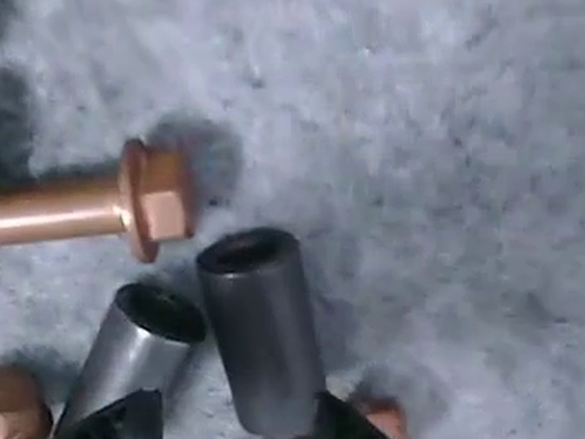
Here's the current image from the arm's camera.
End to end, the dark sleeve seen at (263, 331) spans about 0.040 metres.
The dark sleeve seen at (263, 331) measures 0.018 metres across.
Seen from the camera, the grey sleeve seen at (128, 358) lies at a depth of 0.135 metres.
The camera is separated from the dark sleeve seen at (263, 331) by 0.132 metres.
